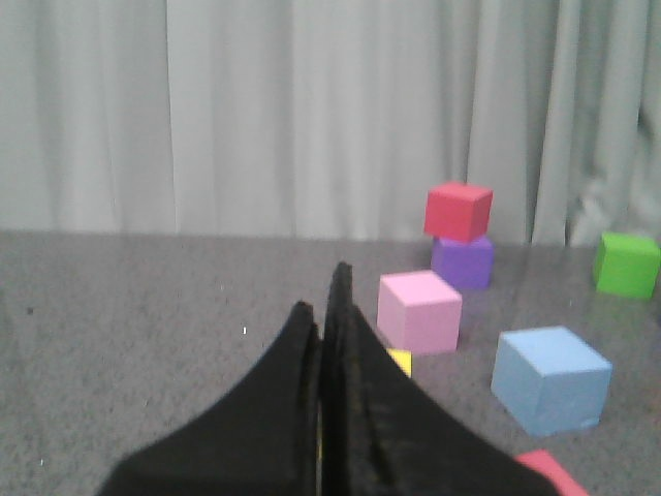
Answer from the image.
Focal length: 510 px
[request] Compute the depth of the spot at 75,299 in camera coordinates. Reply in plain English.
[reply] It's about 582 millimetres away.
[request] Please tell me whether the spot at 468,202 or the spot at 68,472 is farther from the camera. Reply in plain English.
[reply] The spot at 468,202 is further.
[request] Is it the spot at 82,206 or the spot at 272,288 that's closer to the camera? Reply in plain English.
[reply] Closer: the spot at 272,288
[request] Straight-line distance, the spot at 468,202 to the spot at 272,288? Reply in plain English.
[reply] It's about 257 millimetres.
